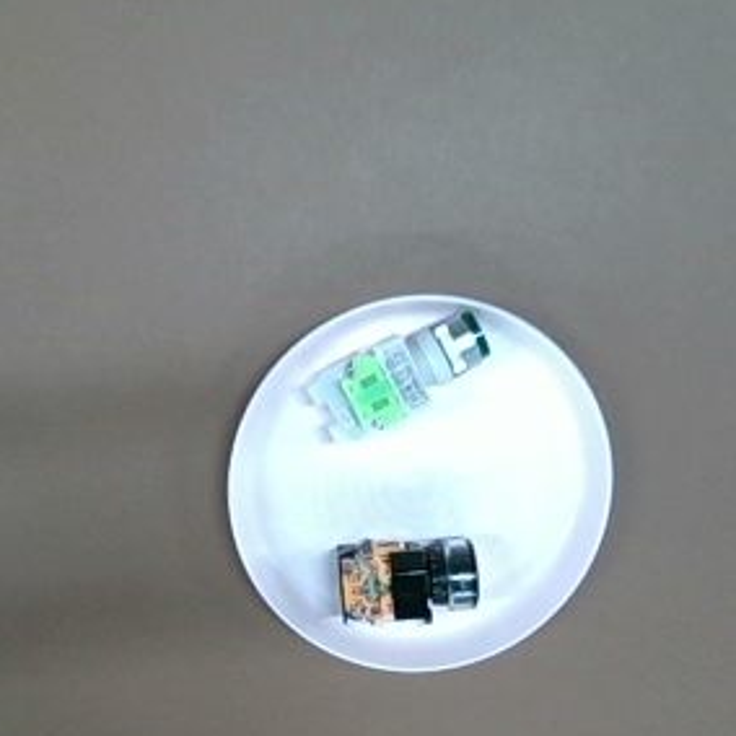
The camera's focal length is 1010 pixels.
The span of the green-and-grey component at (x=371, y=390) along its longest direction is 0.08 meters.
